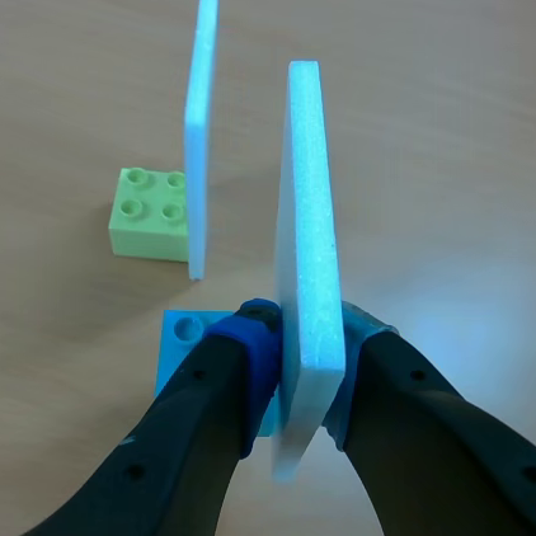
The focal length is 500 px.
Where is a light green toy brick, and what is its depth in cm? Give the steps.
Pixel: (146, 222)
Opposite edges: (147, 256), (154, 172)
Span in pixels = √((154 - 147)² + (256 - 172)²) = 84 px
Real span ≈ 3.4 cm
Distance from the camera = focal length · real span / span in pixels = 500 · 3.4 / 84 = 20.2 cm
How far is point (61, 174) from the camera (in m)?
0.216
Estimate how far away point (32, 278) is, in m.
0.191
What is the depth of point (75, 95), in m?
0.240
